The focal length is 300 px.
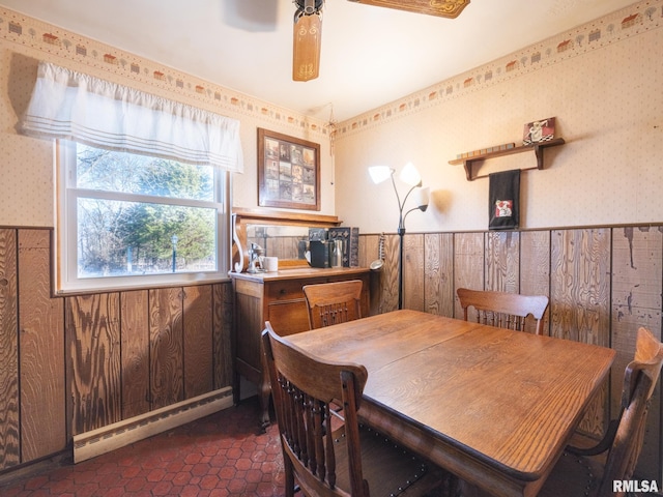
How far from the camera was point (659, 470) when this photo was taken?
1.46 metres

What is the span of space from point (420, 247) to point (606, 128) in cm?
126

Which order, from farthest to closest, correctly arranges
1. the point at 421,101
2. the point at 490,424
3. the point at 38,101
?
the point at 421,101, the point at 38,101, the point at 490,424

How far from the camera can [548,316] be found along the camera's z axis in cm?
180

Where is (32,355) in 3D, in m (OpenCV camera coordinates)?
(-1.60, 0.58, 1.62)

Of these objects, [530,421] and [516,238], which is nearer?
[530,421]

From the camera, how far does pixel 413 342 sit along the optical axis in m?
1.34

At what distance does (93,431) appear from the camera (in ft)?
5.83

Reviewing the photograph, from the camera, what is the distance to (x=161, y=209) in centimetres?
210

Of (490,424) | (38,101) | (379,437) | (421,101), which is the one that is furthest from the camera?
(421,101)

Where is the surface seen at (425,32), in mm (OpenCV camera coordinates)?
(534, -1230, 1722)

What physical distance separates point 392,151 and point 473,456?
2346 mm

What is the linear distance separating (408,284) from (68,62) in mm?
2621

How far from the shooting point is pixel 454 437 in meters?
0.69

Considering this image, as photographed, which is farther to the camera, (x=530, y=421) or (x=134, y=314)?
(x=134, y=314)

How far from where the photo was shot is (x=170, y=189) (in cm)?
213

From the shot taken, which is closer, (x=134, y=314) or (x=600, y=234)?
(x=600, y=234)

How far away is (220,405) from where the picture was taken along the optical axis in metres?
2.26

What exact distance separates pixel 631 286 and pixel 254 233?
2.35 m

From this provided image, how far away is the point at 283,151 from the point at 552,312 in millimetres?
2310

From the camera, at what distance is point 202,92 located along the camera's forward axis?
2219mm

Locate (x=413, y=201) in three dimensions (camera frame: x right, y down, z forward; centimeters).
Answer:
(66, -38, 243)

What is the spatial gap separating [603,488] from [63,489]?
223 centimetres
